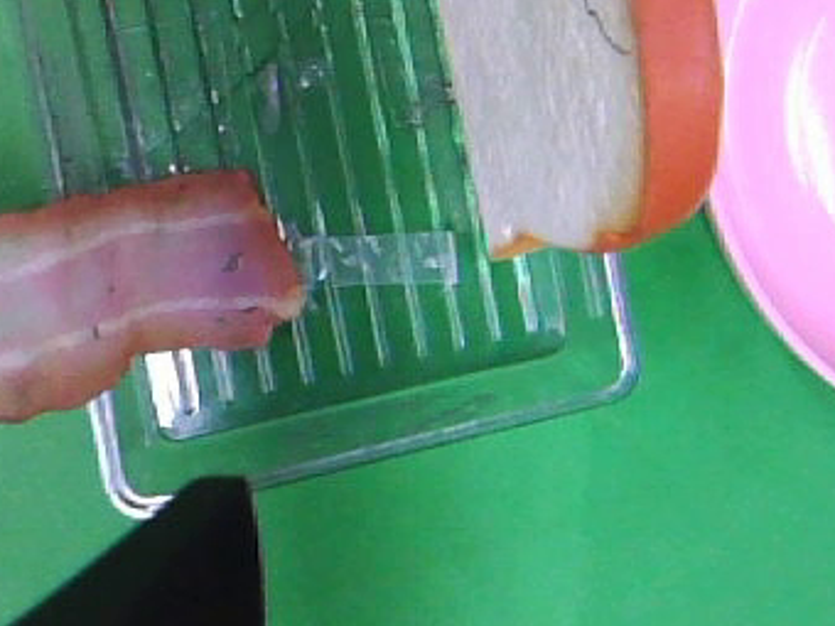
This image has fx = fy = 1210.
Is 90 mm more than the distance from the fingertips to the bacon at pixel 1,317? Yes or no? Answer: No.
